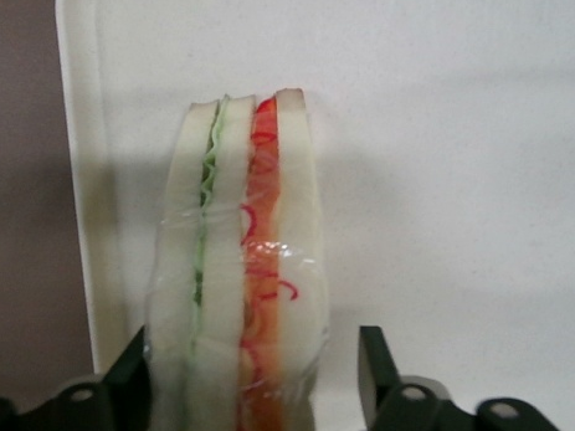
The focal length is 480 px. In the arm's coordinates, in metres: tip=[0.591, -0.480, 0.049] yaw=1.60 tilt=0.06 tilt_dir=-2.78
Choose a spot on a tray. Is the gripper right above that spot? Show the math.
Tray: at (488, 55)
Where the gripper would land: (264, 343)
Offset right in the picture ≈ 0.089 m
Offset up in the picture ≈ 0.101 m
Picture right, in the arm's axes = (cos(yaw), sin(yaw)) = (cos(1.60), sin(1.60)) = (-0.029, 1.000)
Picture up, in the arm's axes = (-sin(yaw), cos(yaw)) = (-1.000, -0.029)
Move = offset right × picture right + offset up × picture up = 0.089 × (-0.029, 1.000) + 0.101 × (-1.000, -0.029) = (-0.104, 0.086) m
Target = tip + move = (0.591, -0.480) + (-0.104, 0.086) = (0.487, -0.394) m
Length of the move = √((-0.104)² + 0.086²) = 0.135 m
Lined up (within 0.02 m)? 0.135 ≥ 0.02, so no
